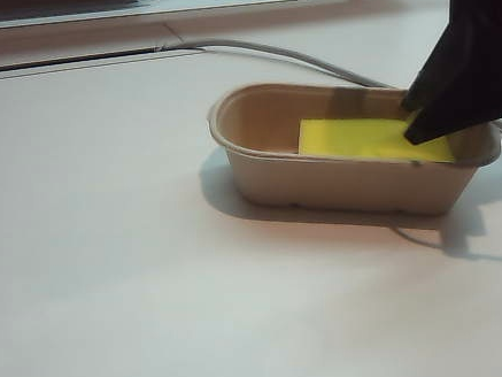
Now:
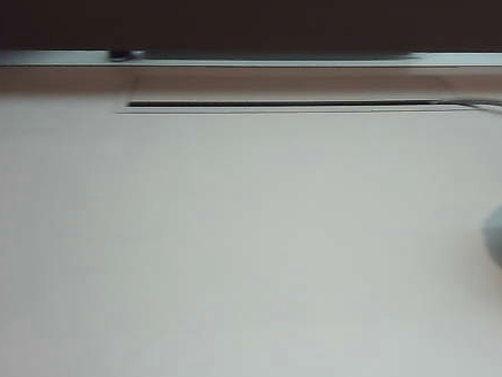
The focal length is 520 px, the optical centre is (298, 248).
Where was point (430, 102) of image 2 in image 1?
[157, 50]
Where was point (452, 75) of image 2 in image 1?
[179, 19]
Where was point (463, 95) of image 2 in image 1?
[188, 39]
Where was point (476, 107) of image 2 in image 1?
[201, 50]
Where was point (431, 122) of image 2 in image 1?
[154, 70]
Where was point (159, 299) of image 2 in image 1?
out of view
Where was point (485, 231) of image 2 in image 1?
[202, 174]
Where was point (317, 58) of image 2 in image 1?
[24, 15]
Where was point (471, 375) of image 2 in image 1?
[175, 319]
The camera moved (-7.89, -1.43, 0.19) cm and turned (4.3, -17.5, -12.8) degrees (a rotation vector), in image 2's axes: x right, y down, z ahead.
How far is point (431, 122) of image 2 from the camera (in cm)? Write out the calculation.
In image 1: (154, 70)
Lens distortion: small
Without the rotation = (154, 70) rotated by (-4.3, 17.5, 12.8) degrees = (353, 108)
Disparity in x = 353 - 431 = -78 px
Pixels from centre = 353 - 298 = 55 px
Depth = (focal length · move right - pixels from centre · move ahead) / disparity = (520 · (-7.89) - 55 · 0.19) / (-78) = (-4102.8 - 10.45) / (-78) = -4113.25 / (-78) = 52.7 cm
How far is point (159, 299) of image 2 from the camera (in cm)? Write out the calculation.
In image 1: out of view, so can't triangulate
Depth by eye ≈ 30.5 cm
